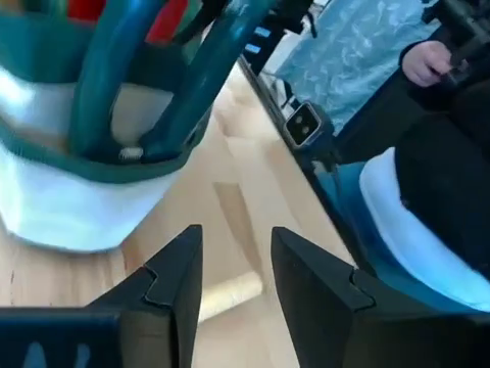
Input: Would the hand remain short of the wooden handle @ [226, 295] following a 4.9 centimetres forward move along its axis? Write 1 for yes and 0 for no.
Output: 1
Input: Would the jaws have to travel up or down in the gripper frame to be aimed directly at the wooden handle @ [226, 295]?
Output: down
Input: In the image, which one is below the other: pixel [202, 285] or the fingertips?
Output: pixel [202, 285]
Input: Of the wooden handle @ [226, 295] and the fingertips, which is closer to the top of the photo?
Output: the fingertips
